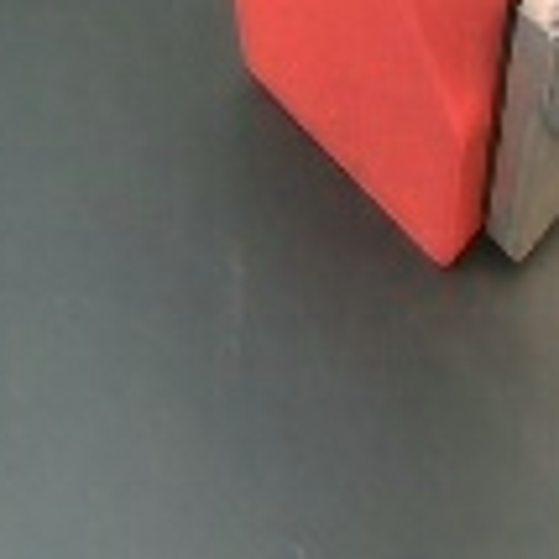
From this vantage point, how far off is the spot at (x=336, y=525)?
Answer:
about 11.5 centimeters
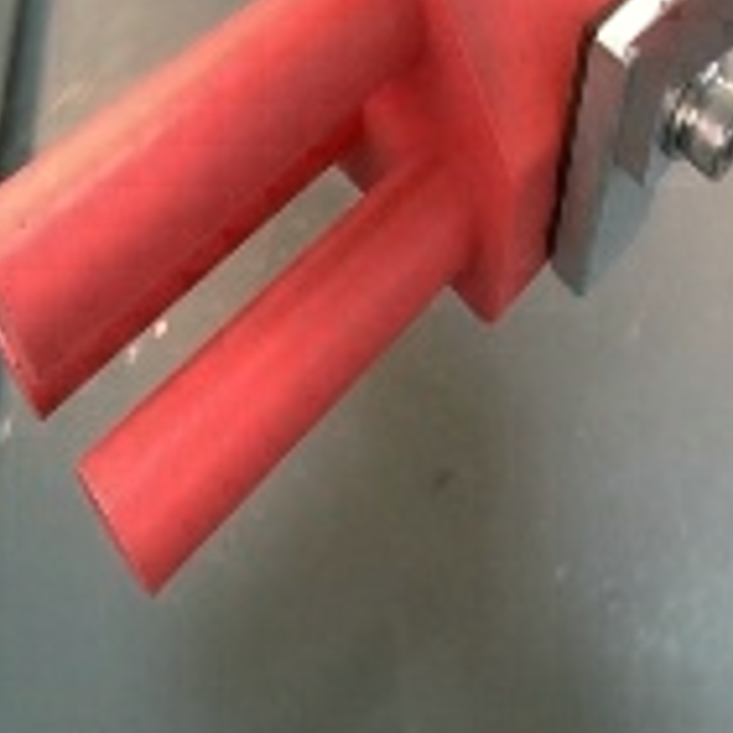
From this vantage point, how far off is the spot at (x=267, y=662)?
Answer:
about 18.6 centimeters
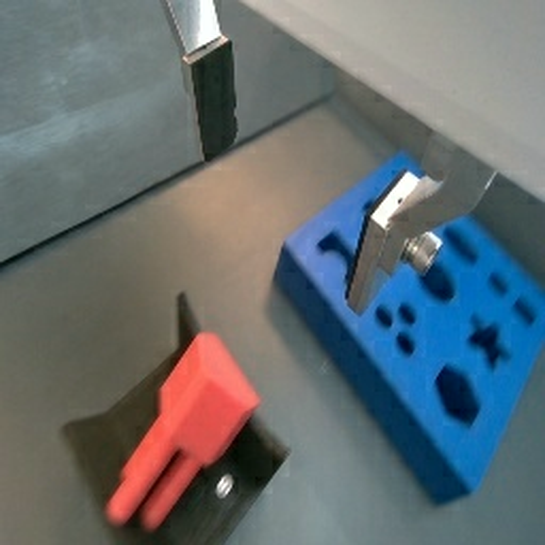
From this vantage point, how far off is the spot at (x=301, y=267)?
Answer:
about 32.9 centimeters
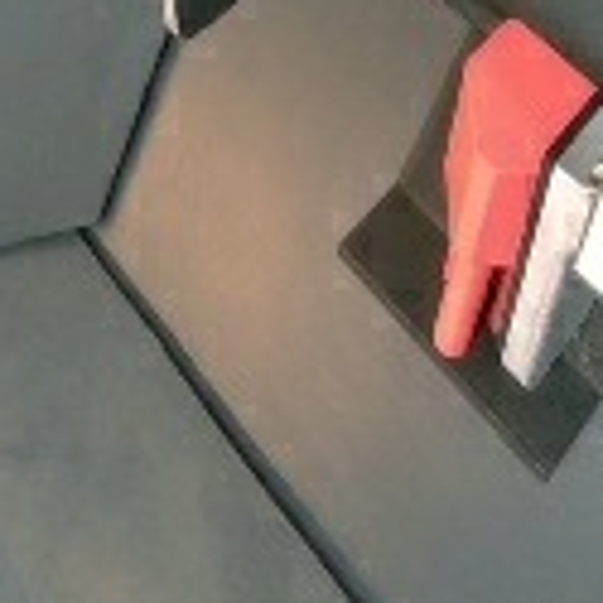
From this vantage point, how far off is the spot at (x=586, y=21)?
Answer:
about 31.6 centimeters
